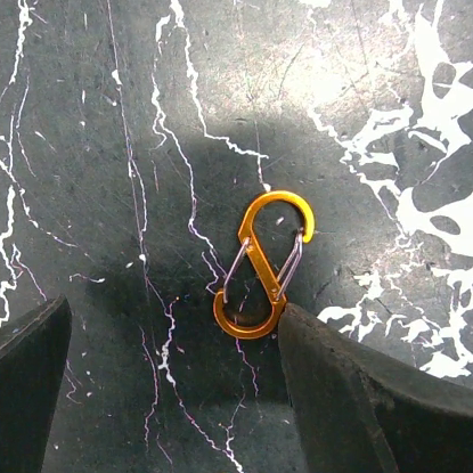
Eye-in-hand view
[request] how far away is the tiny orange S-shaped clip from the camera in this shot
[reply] 6 in
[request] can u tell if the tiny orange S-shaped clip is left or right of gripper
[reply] right
